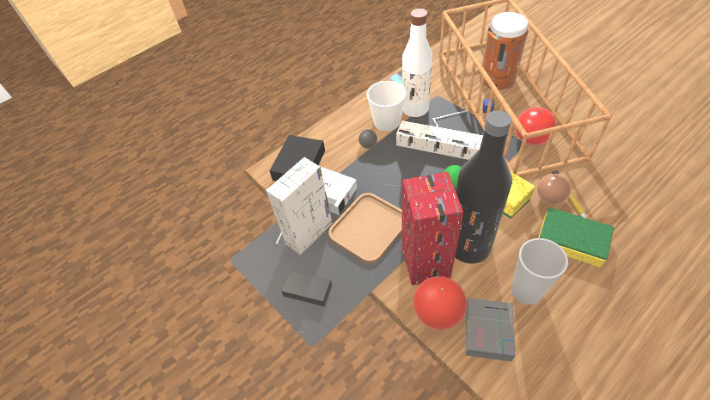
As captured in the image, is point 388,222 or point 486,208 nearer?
point 486,208

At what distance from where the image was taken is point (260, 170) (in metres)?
0.967

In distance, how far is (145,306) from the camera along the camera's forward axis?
176.6 centimetres

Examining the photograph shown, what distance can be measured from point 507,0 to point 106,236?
5.941ft

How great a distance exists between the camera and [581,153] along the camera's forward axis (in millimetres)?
928

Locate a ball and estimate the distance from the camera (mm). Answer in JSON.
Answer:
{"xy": [368, 138], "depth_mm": 951}

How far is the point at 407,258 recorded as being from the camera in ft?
2.551

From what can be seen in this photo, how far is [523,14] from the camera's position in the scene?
1027 millimetres

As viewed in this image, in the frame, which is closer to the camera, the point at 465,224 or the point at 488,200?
the point at 488,200

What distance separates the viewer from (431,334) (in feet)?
2.389

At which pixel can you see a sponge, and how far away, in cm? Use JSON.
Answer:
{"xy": [578, 236], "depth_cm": 78.0}

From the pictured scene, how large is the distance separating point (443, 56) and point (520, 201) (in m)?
0.475

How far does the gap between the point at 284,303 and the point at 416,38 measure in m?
0.551

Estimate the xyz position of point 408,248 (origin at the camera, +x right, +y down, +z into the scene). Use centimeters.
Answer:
(8.5, 7.7, 73.4)

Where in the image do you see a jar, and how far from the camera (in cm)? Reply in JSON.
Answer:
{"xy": [504, 48], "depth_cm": 96.8}

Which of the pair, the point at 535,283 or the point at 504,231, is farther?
the point at 504,231

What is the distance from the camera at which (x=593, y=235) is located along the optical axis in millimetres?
779

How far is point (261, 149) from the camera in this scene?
2.233 meters

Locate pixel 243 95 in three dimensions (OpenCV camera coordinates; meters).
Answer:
(-0.604, -0.569, 2.493)

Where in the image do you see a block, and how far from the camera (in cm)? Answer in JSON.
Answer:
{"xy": [307, 288], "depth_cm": 76.9}

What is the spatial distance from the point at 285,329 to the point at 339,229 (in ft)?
3.076
